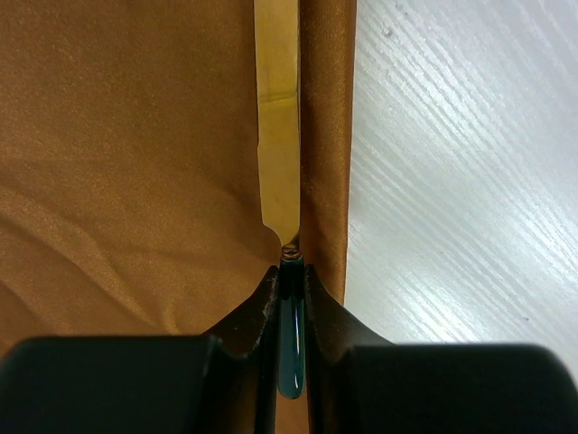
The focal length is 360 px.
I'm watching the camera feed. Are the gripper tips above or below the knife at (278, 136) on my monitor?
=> Below.
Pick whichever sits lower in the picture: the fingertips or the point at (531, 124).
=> The fingertips.
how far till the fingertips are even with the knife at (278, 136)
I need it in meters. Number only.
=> 0.02
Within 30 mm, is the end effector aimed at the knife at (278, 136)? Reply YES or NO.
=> NO.
